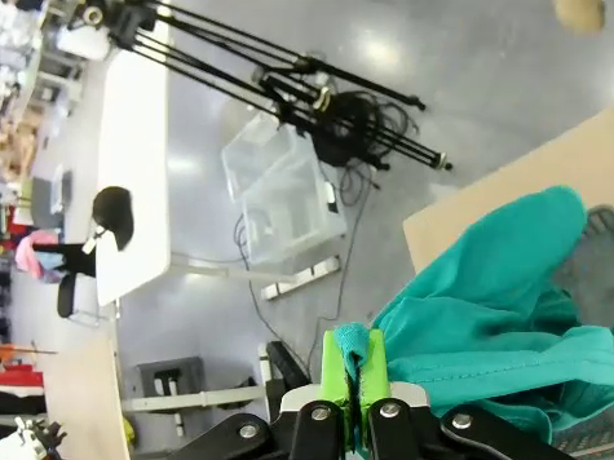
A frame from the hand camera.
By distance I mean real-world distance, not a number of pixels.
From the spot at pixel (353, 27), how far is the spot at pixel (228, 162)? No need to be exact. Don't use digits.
Three feet
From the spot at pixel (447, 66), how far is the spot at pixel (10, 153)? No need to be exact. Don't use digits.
Twenty feet
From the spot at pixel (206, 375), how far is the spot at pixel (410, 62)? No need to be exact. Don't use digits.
Seven feet
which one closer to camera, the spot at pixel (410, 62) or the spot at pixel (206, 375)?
The spot at pixel (410, 62)
